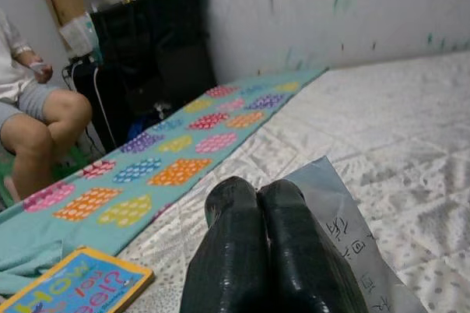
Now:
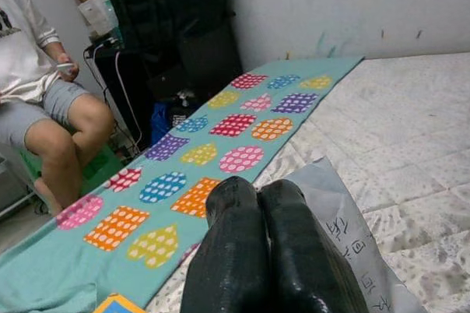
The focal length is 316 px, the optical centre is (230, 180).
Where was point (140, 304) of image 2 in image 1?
[110, 253]
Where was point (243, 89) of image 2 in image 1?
[217, 97]
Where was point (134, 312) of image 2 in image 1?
[102, 259]
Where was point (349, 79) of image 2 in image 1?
[316, 83]
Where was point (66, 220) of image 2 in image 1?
[34, 205]
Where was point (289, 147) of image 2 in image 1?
[262, 130]
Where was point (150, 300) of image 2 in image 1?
[121, 251]
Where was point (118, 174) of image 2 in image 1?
[92, 165]
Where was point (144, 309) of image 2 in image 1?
[114, 256]
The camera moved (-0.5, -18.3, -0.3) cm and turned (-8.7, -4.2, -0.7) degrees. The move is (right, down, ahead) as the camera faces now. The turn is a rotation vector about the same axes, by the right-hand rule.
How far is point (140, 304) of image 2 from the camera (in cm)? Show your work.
Same point in image 1: (110, 253)
Lens distortion: small
With the camera's turn undone = (110, 253) rotated by (8.7, 4.2, 0.7) degrees = (138, 201)
Shift in y = 201 - 304 = -103 px
Pixels from centre = 201 - 180 = 21 px
Depth = (focal length * move down - pixels from centre * move ahead) / shift = (316 * (-18.3) - 21 * (-0.3)) / (-103) = (-5782.8 - (-6.3)) / (-103) = -5776.5 / (-103) = 56.1 cm
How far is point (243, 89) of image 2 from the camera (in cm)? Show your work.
Same point in image 1: (217, 97)
Lens distortion: small
With the camera's turn undone = (217, 97) rotated by (8.7, 4.2, 0.7) degrees = (242, 43)
Shift in y = 43 - 89 = -46 px
Pixels from centre = 43 - 180 = -137 px
Depth = (focal length * move down - pixels from centre * move ahead) / shift = (316 * (-18.3) - (-137) * (-0.3)) / (-46) = (-5782.8 - 41.1) / (-46) = -5823.9 / (-46) = 126.6 cm
